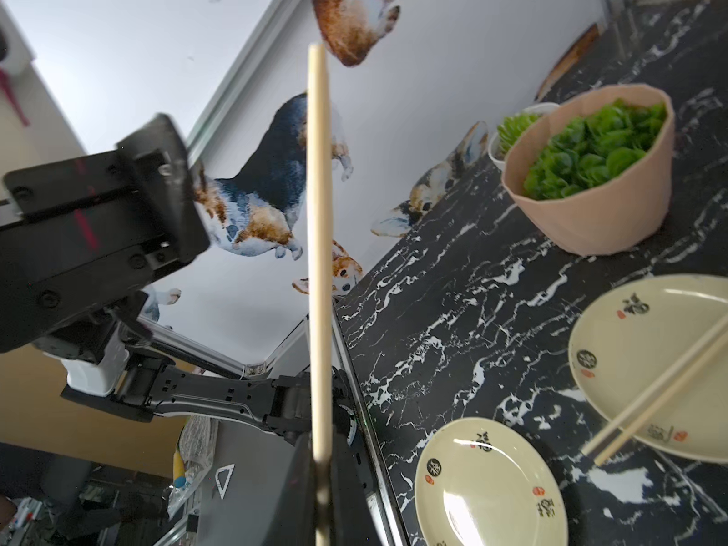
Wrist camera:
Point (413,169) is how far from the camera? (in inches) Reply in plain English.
Roughly 25in.
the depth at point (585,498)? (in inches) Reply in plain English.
Approximately 12in.
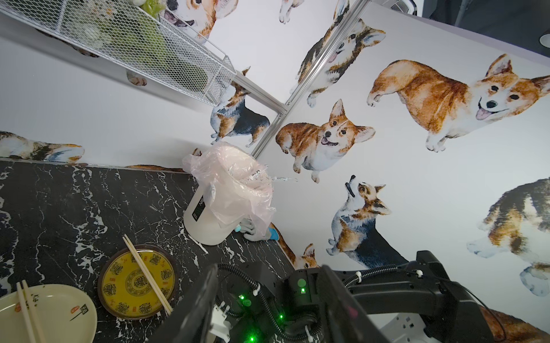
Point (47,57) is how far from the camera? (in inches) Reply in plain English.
Roughly 16in.
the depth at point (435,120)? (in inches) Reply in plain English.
Approximately 24in.
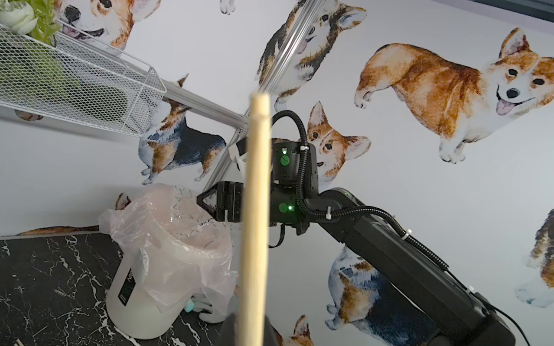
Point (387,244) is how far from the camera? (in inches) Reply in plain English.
Roughly 16in.
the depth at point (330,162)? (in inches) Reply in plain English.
Approximately 34in.
